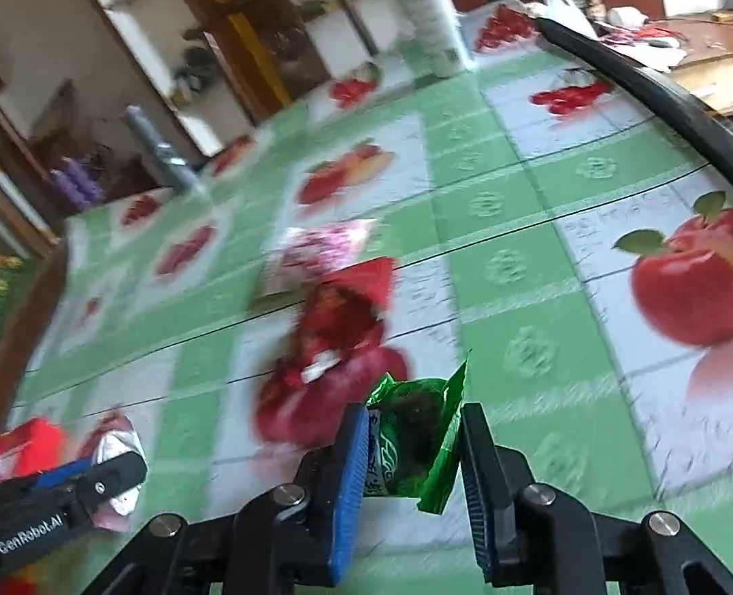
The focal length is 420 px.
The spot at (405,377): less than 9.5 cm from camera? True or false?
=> False.
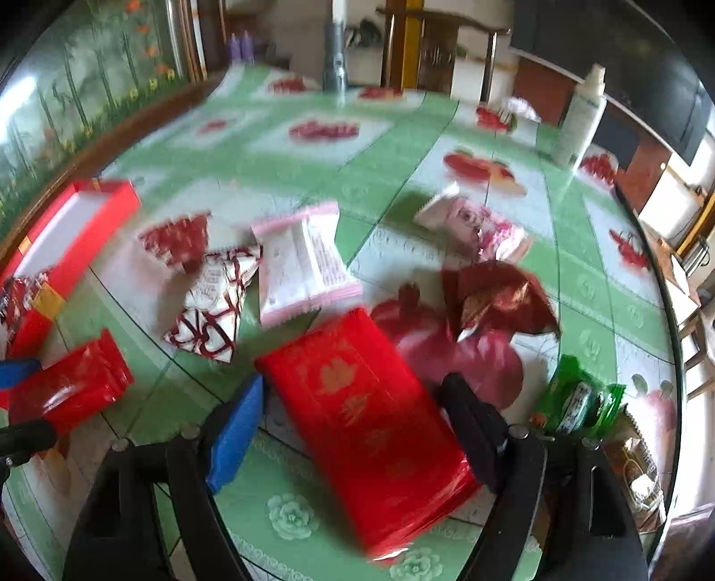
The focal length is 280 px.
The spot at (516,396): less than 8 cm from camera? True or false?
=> False.
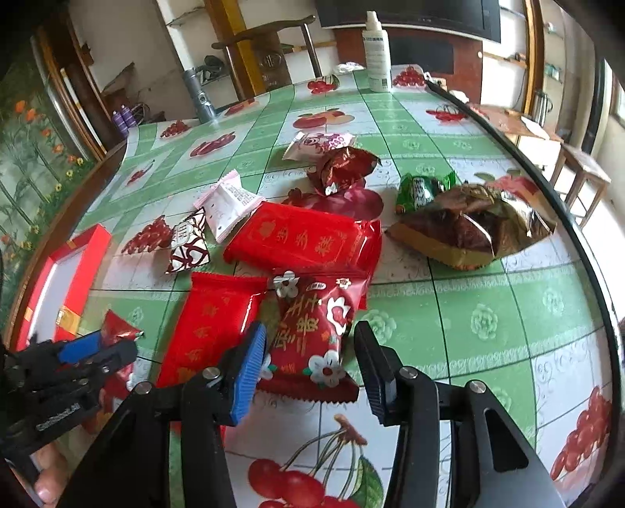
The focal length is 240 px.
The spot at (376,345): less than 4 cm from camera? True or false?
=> False.
